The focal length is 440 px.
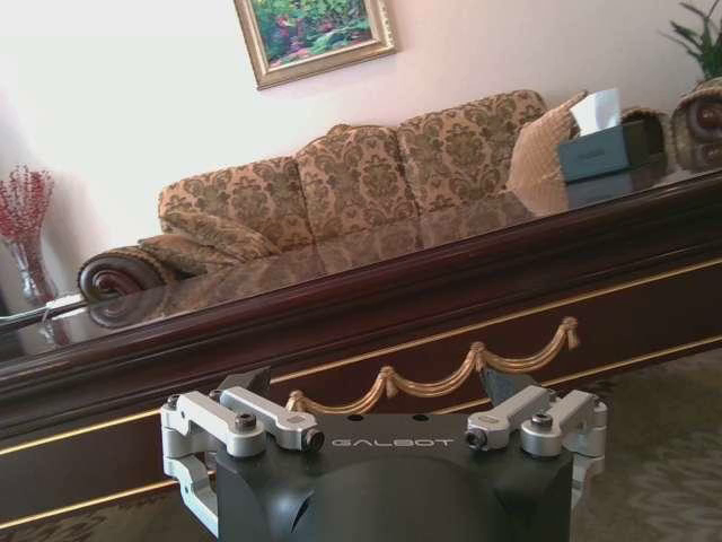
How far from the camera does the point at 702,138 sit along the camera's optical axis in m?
1.489

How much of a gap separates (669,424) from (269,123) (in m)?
2.298

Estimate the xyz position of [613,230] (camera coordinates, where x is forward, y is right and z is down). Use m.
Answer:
(0.477, 0.281, -0.048)

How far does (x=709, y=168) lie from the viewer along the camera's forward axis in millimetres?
512

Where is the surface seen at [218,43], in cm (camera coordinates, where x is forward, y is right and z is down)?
(245.2, -76.4, -129.4)

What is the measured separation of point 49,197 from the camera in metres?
2.540

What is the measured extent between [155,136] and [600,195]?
2.552 metres

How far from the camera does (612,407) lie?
988 mm

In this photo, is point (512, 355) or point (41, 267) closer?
point (512, 355)

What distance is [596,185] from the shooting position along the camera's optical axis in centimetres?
65.4

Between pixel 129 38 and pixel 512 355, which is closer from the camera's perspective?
pixel 512 355

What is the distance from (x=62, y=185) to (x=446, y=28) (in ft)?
7.789

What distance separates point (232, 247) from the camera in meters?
1.810

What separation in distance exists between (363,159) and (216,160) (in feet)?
2.925

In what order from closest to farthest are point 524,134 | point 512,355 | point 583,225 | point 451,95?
1. point 583,225
2. point 512,355
3. point 524,134
4. point 451,95

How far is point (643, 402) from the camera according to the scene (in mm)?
981

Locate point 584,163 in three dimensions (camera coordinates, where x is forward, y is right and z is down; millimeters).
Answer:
(850, 446, -216)

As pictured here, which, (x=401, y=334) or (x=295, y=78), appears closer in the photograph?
(x=401, y=334)

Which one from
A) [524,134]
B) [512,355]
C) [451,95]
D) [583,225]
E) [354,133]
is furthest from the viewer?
[451,95]

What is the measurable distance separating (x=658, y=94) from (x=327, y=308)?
2.869m

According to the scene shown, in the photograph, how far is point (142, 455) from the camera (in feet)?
1.749

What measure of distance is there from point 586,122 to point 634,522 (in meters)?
0.724

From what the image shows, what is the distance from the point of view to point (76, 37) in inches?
96.11
